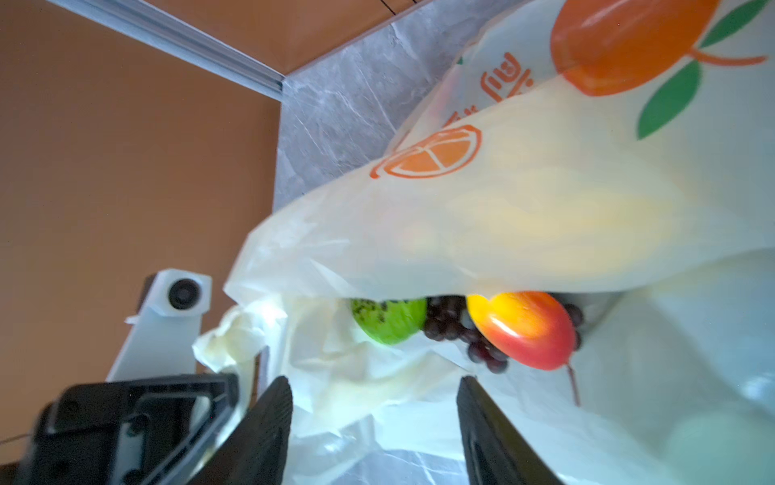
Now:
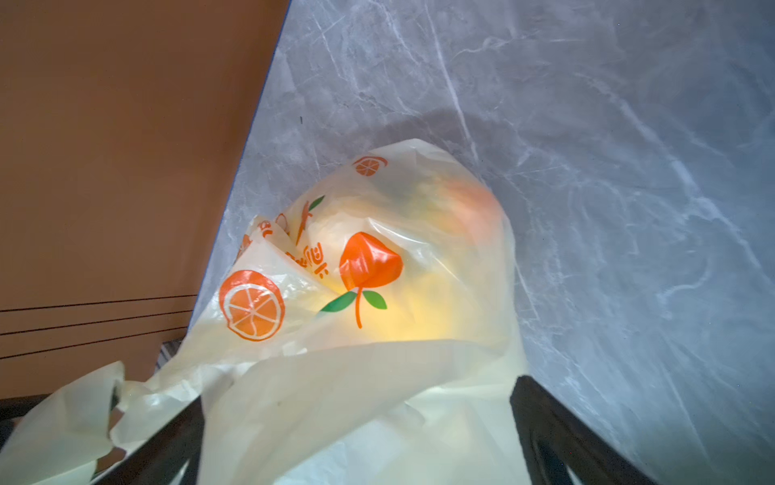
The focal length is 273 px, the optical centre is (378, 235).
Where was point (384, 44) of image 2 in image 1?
[346, 120]
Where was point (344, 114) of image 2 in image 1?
[331, 180]
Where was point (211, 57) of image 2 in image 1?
[234, 171]
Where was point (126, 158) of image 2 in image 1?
[190, 265]
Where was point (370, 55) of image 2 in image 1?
[339, 130]
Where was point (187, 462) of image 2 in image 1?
on the gripper
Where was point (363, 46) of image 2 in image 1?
[333, 125]
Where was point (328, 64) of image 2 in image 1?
[312, 147]
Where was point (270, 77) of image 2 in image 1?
[277, 170]
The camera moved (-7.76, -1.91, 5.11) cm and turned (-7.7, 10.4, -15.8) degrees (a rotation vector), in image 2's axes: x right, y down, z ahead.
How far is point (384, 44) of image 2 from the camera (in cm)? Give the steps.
Same point in image 1: (346, 120)
Lens distortion: small, but non-square pixels can throw off triangulation
Estimated depth ≈ 34.9 cm
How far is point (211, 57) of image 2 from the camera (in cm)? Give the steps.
Same point in image 1: (234, 171)
Lens distortion: small, but non-square pixels can throw off triangulation
Estimated depth ≈ 45.2 cm
